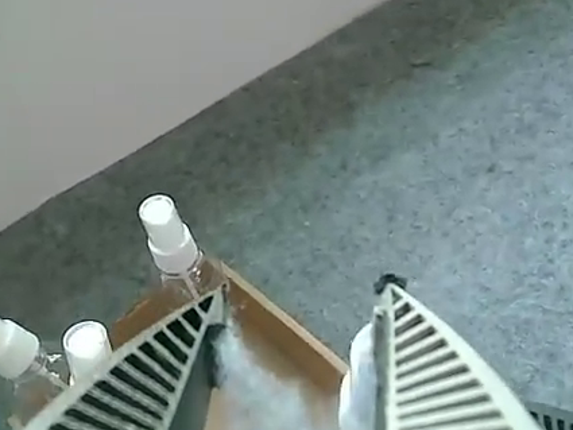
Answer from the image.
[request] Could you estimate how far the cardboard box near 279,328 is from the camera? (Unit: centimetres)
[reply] I'd say 36.1 centimetres.
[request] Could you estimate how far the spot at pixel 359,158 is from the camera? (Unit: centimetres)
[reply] I'd say 48.4 centimetres.
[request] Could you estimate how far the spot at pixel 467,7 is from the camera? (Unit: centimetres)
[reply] I'd say 59.1 centimetres.
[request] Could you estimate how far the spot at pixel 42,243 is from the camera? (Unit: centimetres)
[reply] I'd say 46.5 centimetres.
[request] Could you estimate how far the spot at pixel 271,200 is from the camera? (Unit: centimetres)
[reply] I'd say 46.7 centimetres.
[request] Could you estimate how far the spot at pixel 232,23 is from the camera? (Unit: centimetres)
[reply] I'd say 51.1 centimetres.
